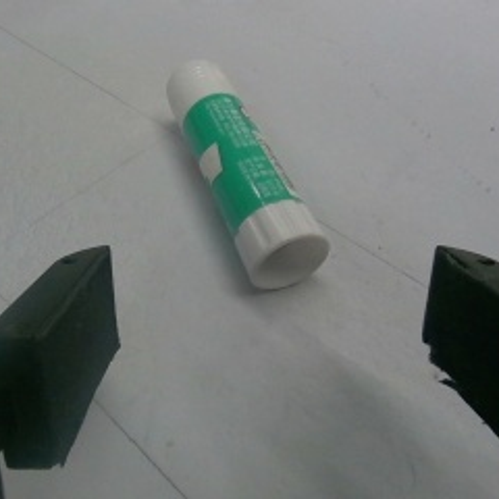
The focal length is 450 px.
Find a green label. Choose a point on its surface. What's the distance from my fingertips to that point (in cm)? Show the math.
Where the fingertips would meet: pixel (265, 275), depth ≈ 11.2 cm
Green label: pixel (242, 169), depth ≈ 14.2 cm
Ahead = object depth - fingertip depth = 14.2 - 11.2 = 3.0 cm
Right of the fingertips ≈ -0.5 cm
Down from the fingertips ≈ -3.2 cm
Distance = √(ahead² + right² + down²) = √(3.0² + (-0.5)² + (-3.2)²) = 4.4 cm
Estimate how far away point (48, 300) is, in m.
0.074
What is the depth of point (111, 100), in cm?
20.5
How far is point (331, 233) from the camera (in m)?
0.159
